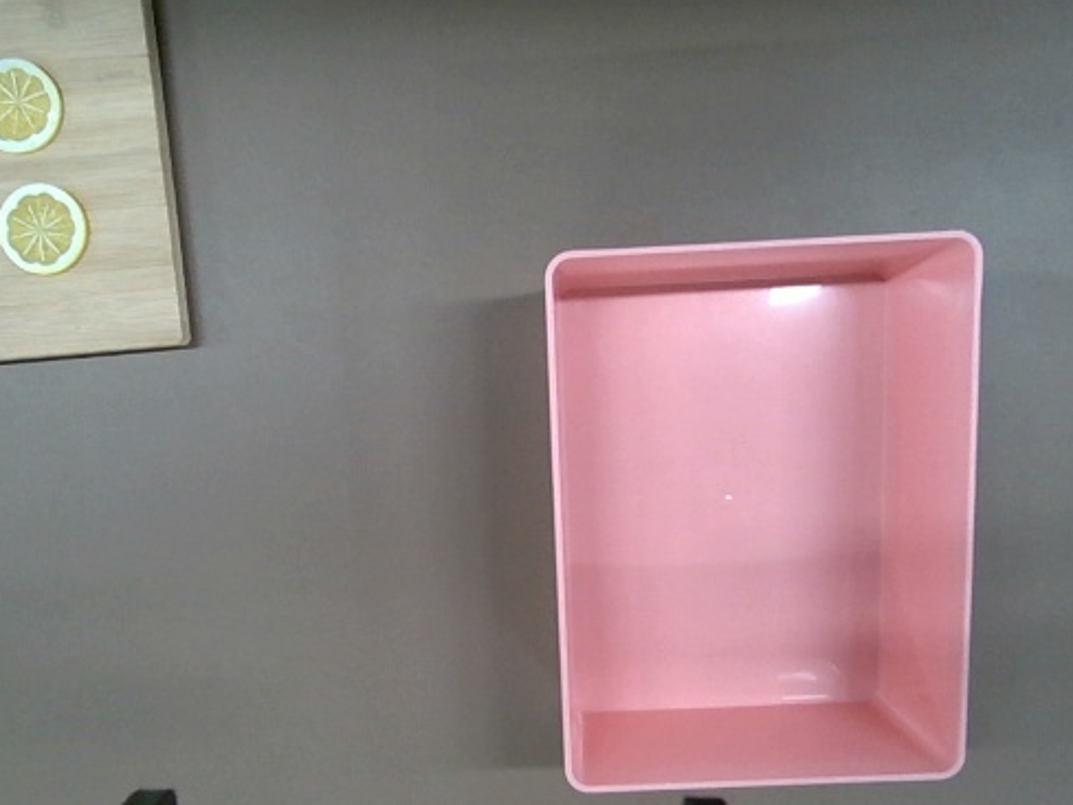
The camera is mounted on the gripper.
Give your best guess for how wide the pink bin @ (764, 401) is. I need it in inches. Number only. 10.1
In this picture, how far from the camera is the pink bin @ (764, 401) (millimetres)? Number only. 579
